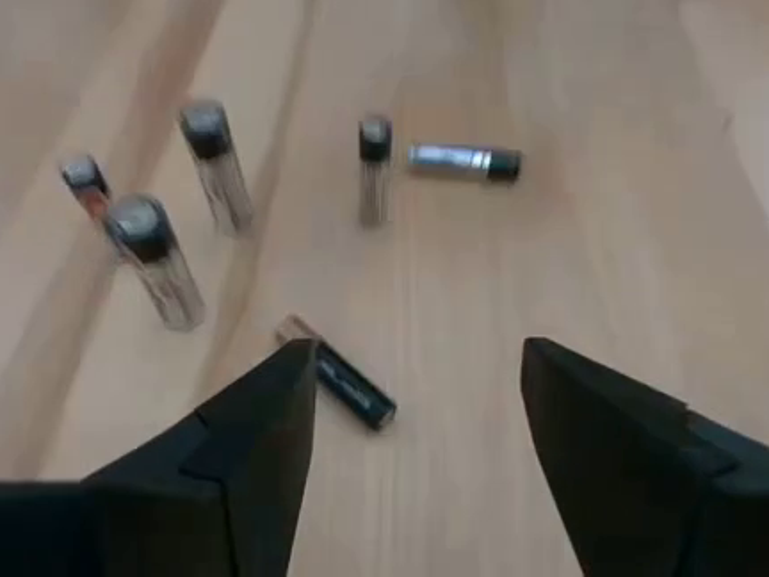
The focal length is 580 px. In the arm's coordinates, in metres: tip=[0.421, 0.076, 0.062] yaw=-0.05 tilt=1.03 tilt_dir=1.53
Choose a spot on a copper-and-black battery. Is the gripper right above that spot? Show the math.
Copper-and-black battery: pixel (342, 380)
Where the gripper would land: (409, 473)
Offset right in the picture ≈ -0.019 m
Offset up in the picture ≈ 0.025 m
Picture right, in the arm's axes = (cos(yaw), sin(yaw)) = (cos(-0.05), sin(-0.05)) = (0.999, -0.050)
Picture up, in the arm's axes = (-sin(yaw), cos(yaw)) = (0.050, 0.999)
Move = offset right · picture right + offset up · picture up = -0.019 · (0.999, -0.050) + 0.025 · (0.050, 0.999) = (-0.018, 0.026) m
New position = tip + move = (0.421, 0.076) + (-0.018, 0.026) = (0.403, 0.102) m
Length of the move = √((-0.018)² + 0.026²) = 0.032 m
Lined up (within 0.02 m)? 0.032 ≥ 0.02, so no
